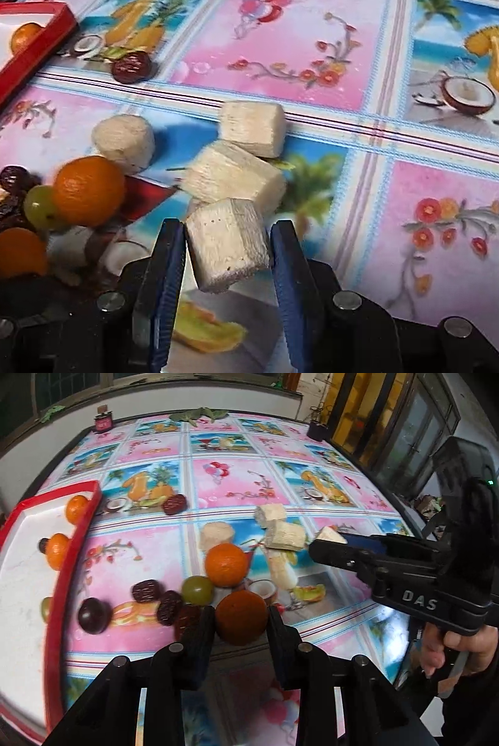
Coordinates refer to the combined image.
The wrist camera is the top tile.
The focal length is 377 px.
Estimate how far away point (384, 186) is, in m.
0.158
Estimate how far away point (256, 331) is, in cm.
13.3
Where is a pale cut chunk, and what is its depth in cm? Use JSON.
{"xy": [227, 251], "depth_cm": 10.6}
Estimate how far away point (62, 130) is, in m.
0.236
